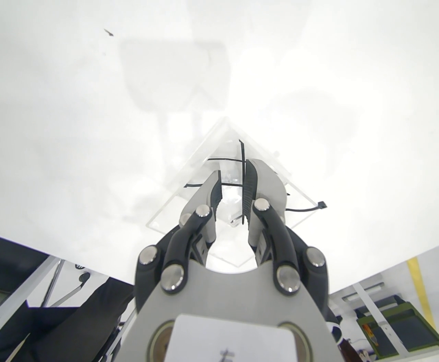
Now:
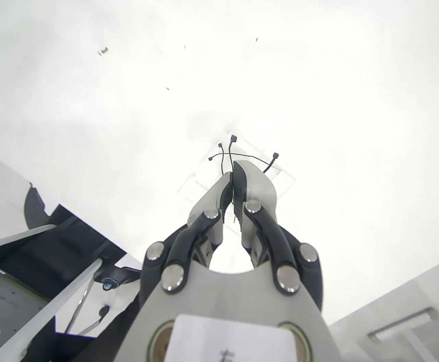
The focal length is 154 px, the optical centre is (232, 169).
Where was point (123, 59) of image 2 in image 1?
out of view
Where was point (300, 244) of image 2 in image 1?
on the gripper
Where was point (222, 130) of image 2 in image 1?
[216, 123]
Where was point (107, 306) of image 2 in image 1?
[88, 273]
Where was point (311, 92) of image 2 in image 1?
[354, 71]
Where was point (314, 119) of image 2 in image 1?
[346, 113]
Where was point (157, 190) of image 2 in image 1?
[118, 200]
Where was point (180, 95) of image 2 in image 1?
[139, 53]
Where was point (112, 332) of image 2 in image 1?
[93, 304]
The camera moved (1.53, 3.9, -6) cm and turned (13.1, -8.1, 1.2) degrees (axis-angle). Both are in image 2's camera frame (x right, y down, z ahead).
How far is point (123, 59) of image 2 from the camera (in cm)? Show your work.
Match in image 1: out of view, so can't triangulate
Estimated depth ≈ 17.2 cm
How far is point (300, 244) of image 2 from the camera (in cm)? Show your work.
Match in image 1: it moves with the camera, so can't triangulate
Estimated depth ≈ 7.3 cm
